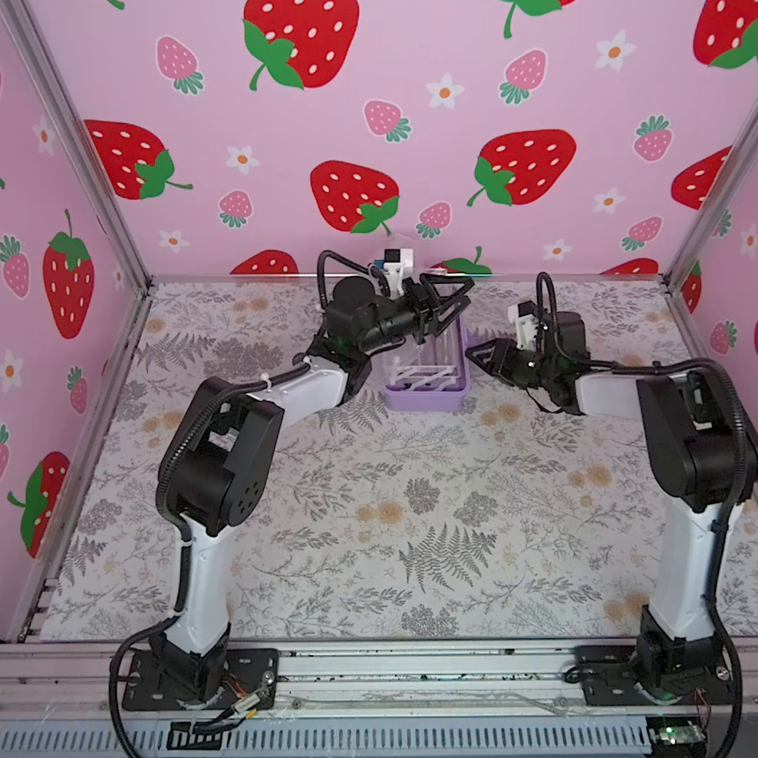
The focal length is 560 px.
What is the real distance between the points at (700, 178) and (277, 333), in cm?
88.9
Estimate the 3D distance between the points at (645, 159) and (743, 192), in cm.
19.8
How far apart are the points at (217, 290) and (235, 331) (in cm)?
12.9
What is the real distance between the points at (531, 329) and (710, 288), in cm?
50.2
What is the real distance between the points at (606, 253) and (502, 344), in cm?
46.1
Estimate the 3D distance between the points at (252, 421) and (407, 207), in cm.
71.2
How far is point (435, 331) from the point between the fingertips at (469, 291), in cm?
8.1
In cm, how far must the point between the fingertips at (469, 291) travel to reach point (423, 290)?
10.0
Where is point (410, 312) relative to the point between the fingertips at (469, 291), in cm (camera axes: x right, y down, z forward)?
-9.3, 3.4, -4.7
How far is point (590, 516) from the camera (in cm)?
90.3
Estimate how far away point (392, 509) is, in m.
0.91
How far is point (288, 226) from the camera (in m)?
1.18
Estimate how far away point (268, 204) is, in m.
1.14
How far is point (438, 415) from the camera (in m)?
1.03
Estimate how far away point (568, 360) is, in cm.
85.4
